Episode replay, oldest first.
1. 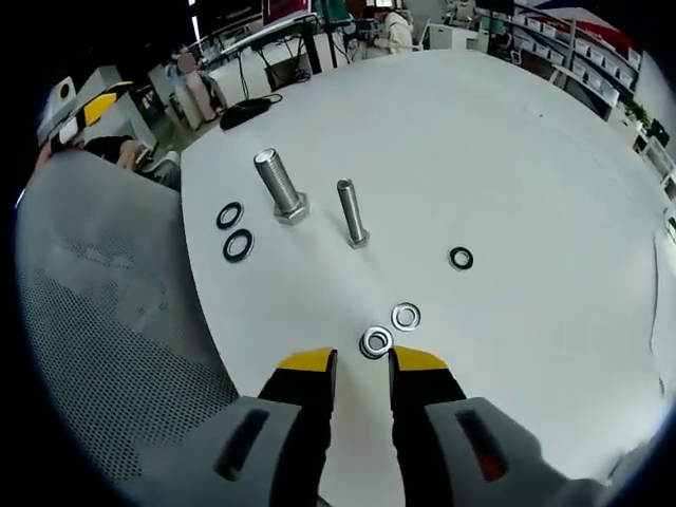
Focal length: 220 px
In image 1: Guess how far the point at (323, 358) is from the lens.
3.7 in
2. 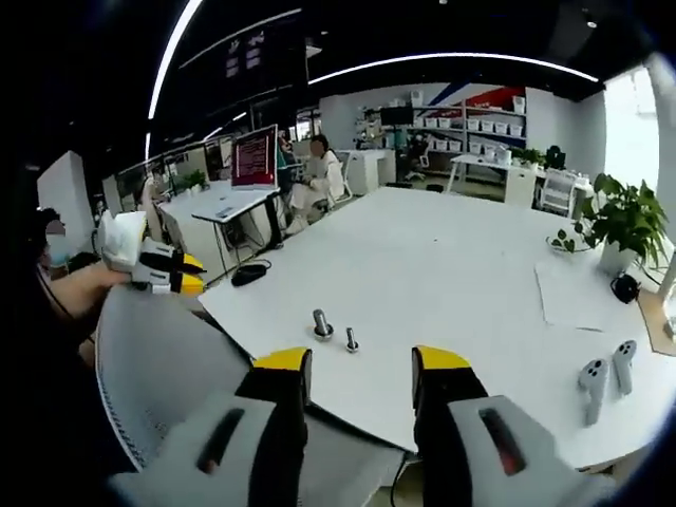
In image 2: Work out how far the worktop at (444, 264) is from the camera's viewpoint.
22.5 in
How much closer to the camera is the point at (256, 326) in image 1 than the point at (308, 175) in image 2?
93.5 in
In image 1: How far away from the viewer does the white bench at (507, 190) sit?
7.0 in
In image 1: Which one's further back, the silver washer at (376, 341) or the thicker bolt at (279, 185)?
The thicker bolt
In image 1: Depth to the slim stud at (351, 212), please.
5.4 in
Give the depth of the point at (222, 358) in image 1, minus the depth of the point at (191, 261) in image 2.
-6.6 in
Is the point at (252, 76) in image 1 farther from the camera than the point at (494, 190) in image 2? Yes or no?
No
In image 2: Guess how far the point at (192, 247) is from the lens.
67.6 in
